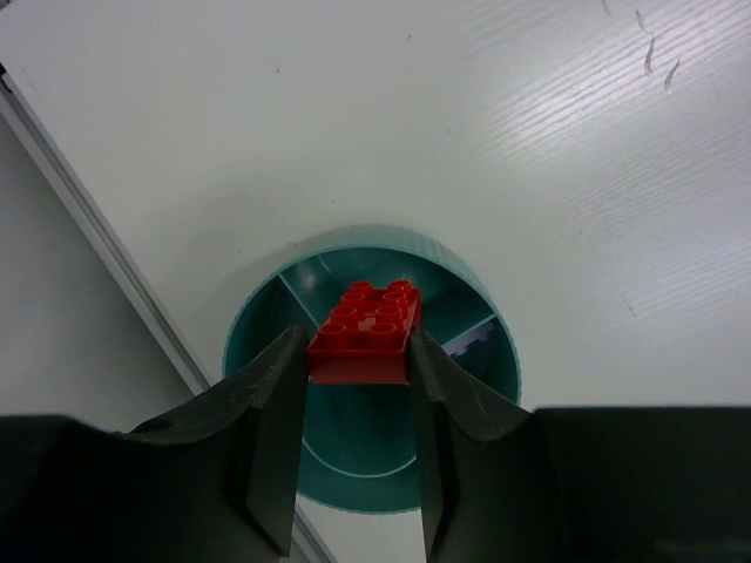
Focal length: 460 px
### is the red lego at pixel x=358, y=346 down or up from the teal compartment bowl at pixel x=358, y=468 in the frame
(A) up
(B) down
A

### Relative to the camera, is the teal compartment bowl at pixel x=358, y=468 closer or farther than the red lego at pixel x=358, y=346?
(A) closer
(B) farther
B

